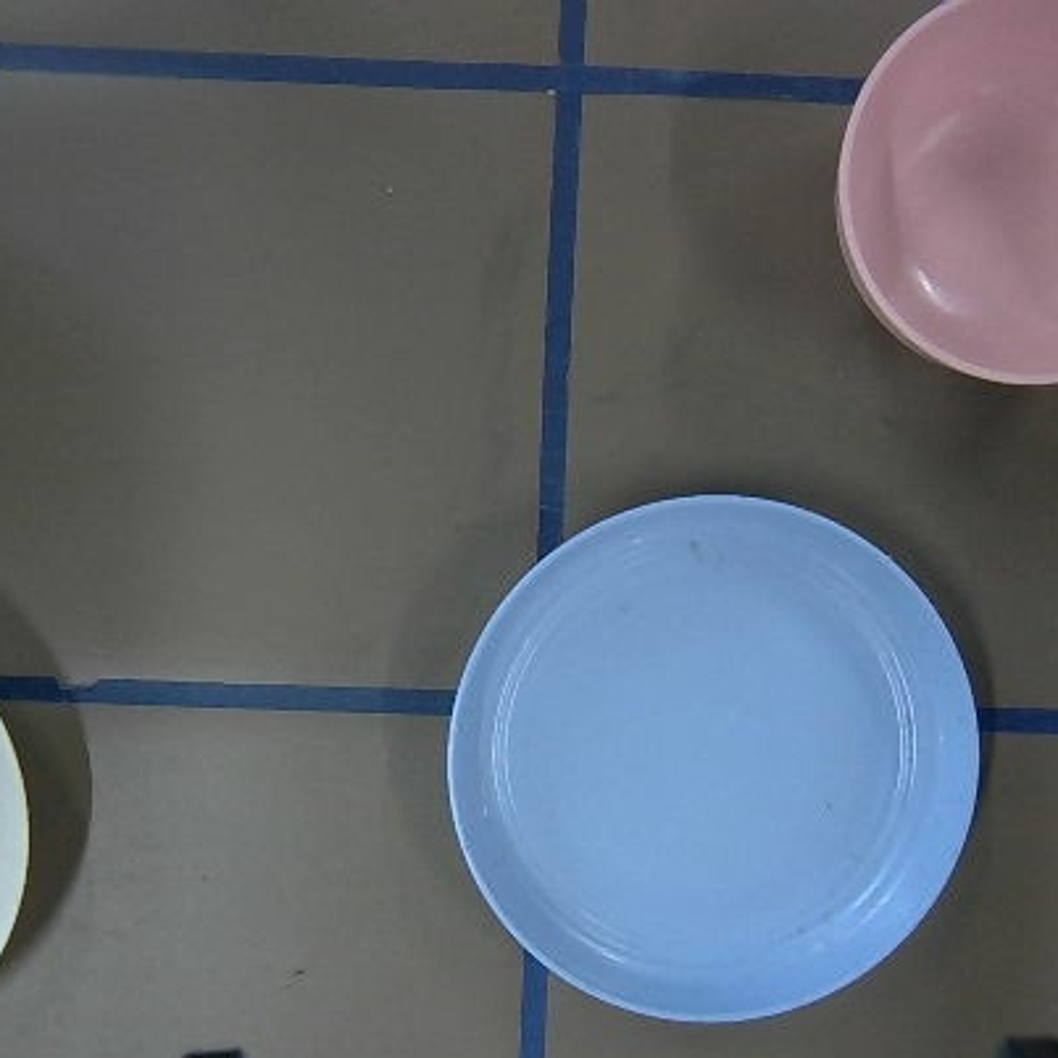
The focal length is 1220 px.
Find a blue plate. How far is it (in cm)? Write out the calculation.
Pixel: (714, 751)
Opposite edges: (448, 759), (980, 759)
Size in the image = 980 - 448 = 532 px
Real size ≈ 20.3 cm
Distance from the camera = focal length · real size / size in the image = 1220 · 20.3 / 532 = 46.6 cm
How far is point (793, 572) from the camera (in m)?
0.471
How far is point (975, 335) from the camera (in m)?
0.455
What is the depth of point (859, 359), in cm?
47.4
